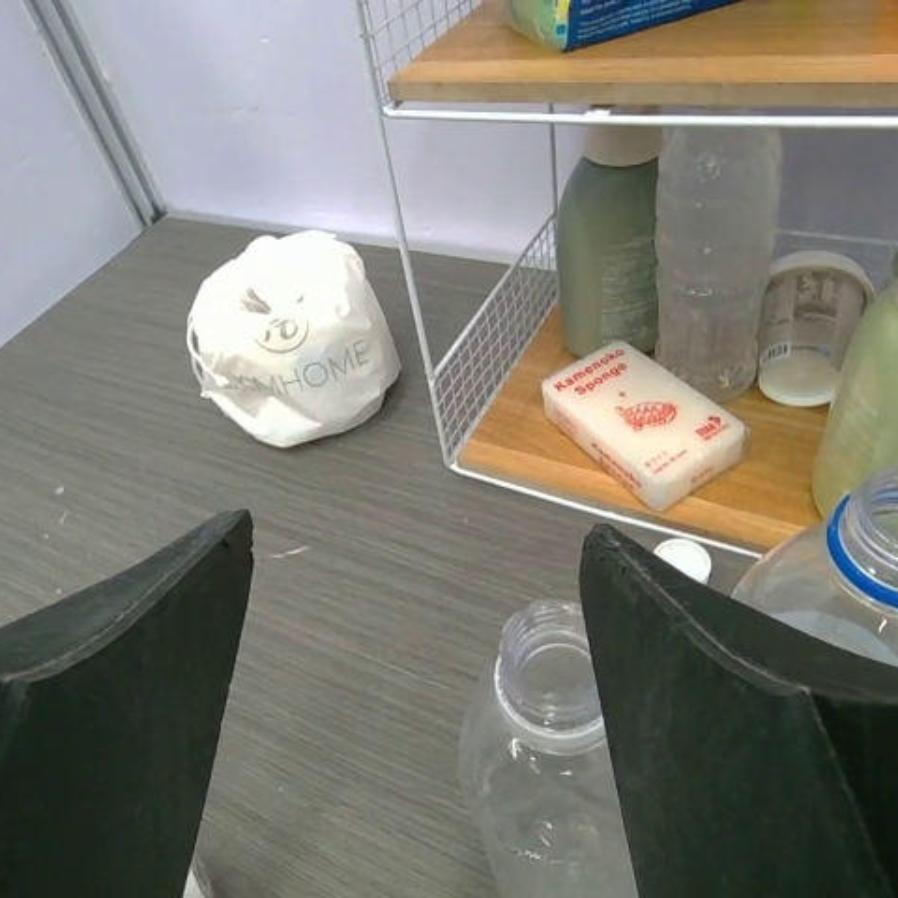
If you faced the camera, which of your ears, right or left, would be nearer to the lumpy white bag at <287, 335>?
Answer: right
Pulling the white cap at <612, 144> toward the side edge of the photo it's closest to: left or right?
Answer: right
